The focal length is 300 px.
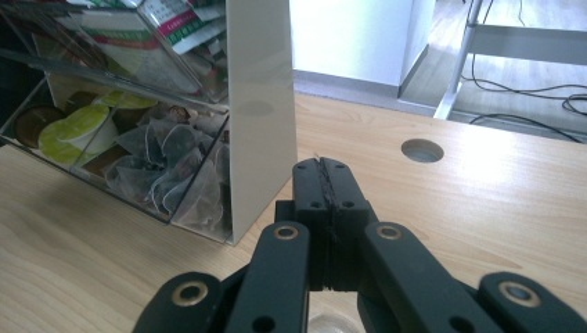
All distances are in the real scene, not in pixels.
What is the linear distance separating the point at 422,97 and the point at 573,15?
1.601 m

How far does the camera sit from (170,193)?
24.5cm

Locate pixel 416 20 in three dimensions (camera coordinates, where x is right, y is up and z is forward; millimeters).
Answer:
(683, 808, 1660)

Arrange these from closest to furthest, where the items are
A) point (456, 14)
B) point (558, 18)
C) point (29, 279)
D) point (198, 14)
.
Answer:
point (198, 14) < point (29, 279) < point (558, 18) < point (456, 14)

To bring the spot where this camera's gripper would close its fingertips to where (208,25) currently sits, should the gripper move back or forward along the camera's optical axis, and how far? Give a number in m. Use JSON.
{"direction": "forward", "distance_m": 0.084}

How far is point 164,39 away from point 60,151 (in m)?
0.187

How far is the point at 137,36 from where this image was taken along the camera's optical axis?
0.176 meters

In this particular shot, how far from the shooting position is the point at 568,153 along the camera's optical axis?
1.149 feet

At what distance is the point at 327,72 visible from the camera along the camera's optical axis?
74.22 inches

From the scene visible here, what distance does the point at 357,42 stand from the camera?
1.703m

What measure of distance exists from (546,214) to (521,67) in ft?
7.295

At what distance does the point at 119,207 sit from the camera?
0.328 metres

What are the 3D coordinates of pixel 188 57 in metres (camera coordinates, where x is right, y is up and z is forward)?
(-0.066, 0.068, 0.189)

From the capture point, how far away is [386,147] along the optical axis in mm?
382

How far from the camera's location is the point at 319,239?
8.2 centimetres

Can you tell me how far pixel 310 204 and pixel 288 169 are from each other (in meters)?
0.253

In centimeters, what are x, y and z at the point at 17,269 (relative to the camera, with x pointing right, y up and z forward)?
(-25.2, -9.5, 27.4)

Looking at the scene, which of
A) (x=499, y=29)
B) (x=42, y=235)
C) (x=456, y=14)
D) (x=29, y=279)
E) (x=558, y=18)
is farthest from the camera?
(x=456, y=14)

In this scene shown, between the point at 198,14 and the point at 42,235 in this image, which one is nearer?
the point at 198,14

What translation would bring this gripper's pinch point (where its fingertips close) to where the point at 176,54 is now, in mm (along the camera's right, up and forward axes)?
(-80, 74, 71)

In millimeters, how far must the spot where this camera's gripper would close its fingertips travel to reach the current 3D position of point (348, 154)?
271

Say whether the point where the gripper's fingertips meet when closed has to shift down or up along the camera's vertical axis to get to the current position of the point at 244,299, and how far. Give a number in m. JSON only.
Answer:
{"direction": "down", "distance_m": 0.016}

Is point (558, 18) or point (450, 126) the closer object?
point (450, 126)

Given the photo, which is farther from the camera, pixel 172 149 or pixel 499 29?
pixel 499 29

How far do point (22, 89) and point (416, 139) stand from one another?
0.463m

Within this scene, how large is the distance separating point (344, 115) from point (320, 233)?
385 millimetres

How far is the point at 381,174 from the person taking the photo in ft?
1.132
